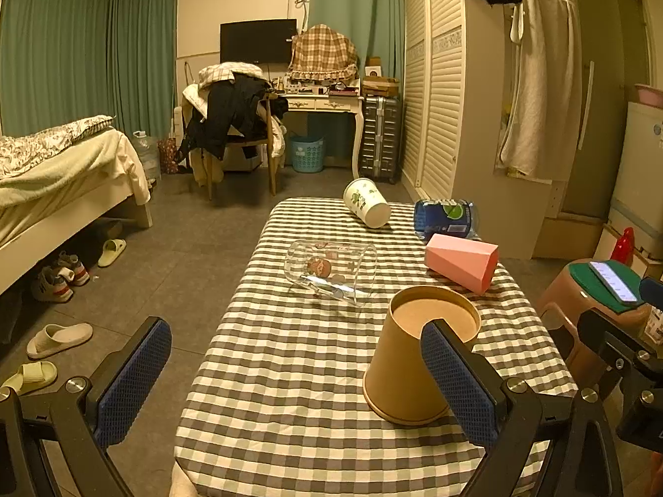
* **the white printed paper cup near [366, 202] span across:** 0.06 meters
* **which nearer the brown paper cup near [411, 365] or the white printed paper cup near [366, 202]:** the brown paper cup
* **distance from camera to the pink faceted cup near [460, 261]:** 0.35 meters
* **the checked tablecloth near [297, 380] compared to the blue packet, nearer:** the checked tablecloth
